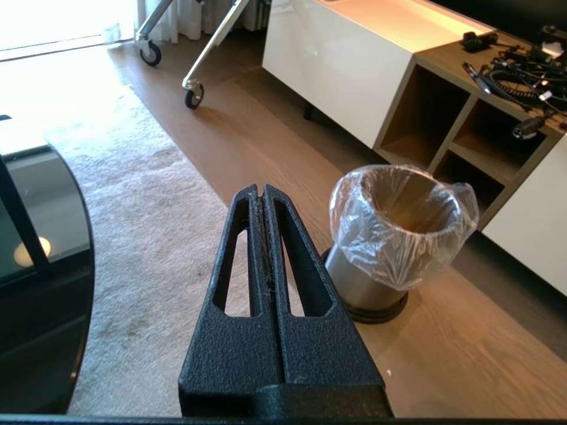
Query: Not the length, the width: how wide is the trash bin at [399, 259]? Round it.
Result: Around 0.23 m
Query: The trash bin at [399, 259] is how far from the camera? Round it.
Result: Around 0.67 m
